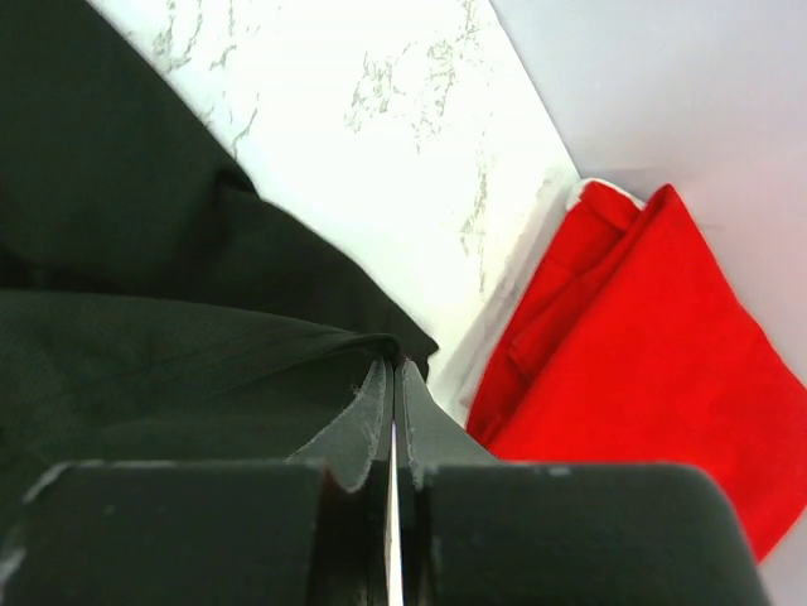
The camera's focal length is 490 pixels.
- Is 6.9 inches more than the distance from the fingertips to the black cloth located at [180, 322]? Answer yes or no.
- Yes
